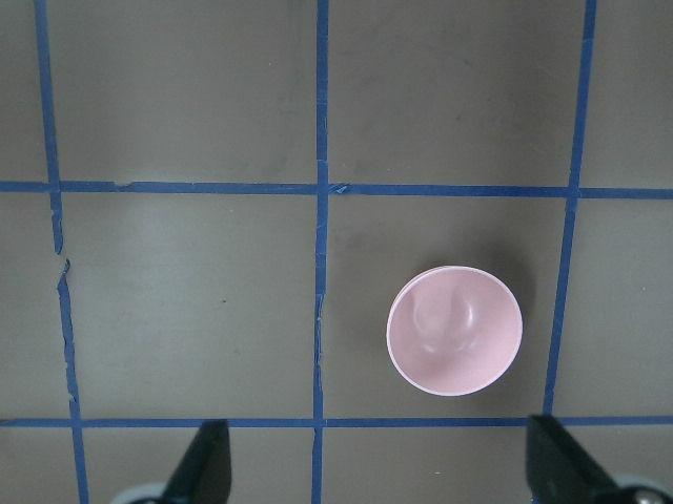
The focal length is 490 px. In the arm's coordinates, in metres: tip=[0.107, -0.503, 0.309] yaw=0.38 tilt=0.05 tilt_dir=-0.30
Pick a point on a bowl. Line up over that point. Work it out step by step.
Bowl: pixel (454, 320)
Going straight down, the gripper lands at: (341, 271)
Gap right in the image ~ 0.110 m
Gap up in the image ~ -0.053 m
Image right, in the arm's axes = (cos(yaw), sin(yaw)) = (cos(0.38), sin(0.38)) = (0.929, 0.371)
Image up, in the arm's axes = (-sin(yaw), cos(yaw)) = (-0.371, 0.929)
Move = gap right * image right + gap up * image up = 0.110 * (0.929, 0.371) + (-0.053) * (-0.371, 0.929) = (0.122, -0.008) m
Goal = tip + move = (0.107, -0.503) + (0.122, -0.008) = (0.229, -0.511) m
Length of the move = sqrt(0.122**2 + (-0.008)**2) = 0.122 m
Lined up to begin with (within 0.02 m)? 0.122 >= 0.02, so no
